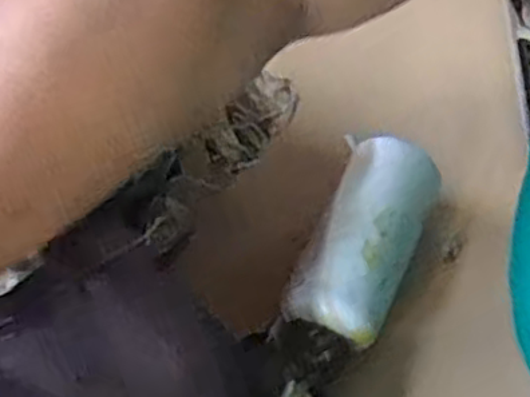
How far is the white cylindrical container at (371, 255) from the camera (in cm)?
38.6
